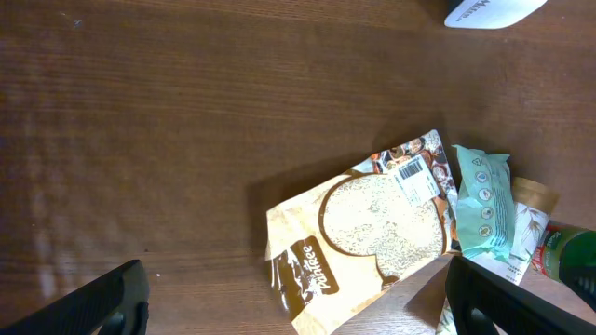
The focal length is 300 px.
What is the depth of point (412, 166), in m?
0.33
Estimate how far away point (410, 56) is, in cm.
34.2
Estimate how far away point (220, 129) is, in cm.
31.4
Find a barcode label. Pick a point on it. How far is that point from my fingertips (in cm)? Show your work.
Where the fingertips would meet: at (296, 275), depth ≈ 9.5 cm
Barcode label: at (413, 167), depth ≈ 33.2 cm
Ahead = object depth - fingertip depth = 33.2 - 9.5 = 23.7 cm
Right of the fingertips ≈ 12.6 cm
Down from the fingertips ≈ -3.4 cm
Total distance = sqrt(ahead^2 + right^2 + down^2) = sqrt(23.7^2 + 12.6^2 + (-3.4)^2) = 27.1 cm
